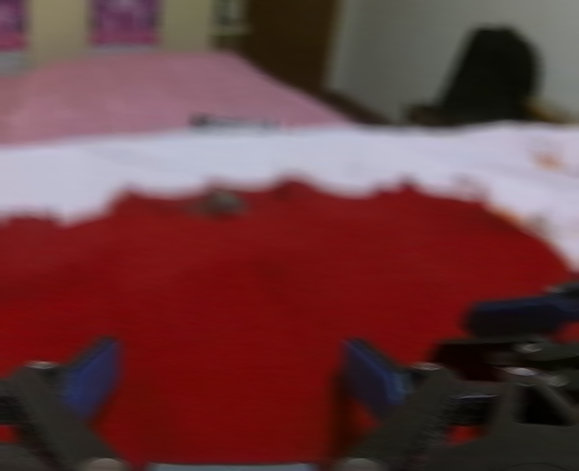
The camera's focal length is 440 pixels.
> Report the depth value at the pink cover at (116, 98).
Approx. 4 ft.
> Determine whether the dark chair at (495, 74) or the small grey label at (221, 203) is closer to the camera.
The small grey label.
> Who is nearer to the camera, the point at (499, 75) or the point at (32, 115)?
The point at (32, 115).
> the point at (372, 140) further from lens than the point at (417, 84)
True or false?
False.
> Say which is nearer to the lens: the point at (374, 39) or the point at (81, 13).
The point at (81, 13).
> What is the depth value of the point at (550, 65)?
Approx. 6 ft.
